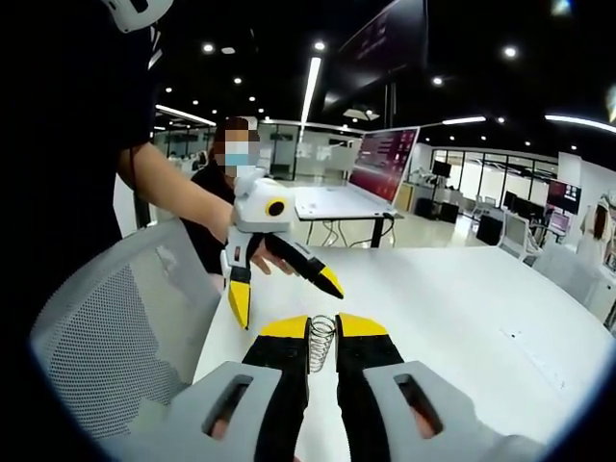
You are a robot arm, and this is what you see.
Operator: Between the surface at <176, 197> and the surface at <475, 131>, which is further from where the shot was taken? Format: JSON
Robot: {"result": "surface at <475, 131>"}
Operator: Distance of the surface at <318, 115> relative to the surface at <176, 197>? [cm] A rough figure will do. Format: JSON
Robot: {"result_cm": 556}
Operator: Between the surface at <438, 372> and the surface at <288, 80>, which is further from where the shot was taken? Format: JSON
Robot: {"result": "surface at <288, 80>"}
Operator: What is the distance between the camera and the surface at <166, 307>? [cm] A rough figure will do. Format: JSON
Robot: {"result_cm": 22}
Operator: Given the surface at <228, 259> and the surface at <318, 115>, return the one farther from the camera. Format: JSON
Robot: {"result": "surface at <318, 115>"}
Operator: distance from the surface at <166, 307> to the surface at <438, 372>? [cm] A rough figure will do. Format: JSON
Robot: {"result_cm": 42}
